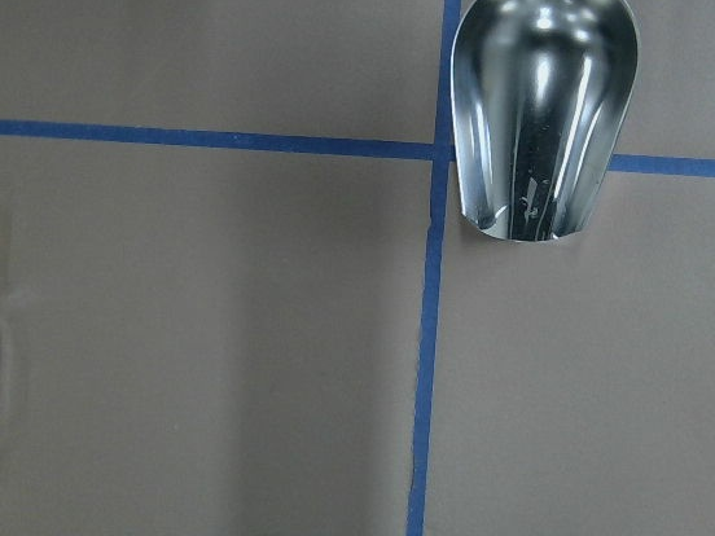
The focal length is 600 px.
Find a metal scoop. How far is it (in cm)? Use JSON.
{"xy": [545, 51], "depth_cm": 31.8}
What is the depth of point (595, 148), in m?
0.322
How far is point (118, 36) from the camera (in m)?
0.372
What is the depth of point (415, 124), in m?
0.359
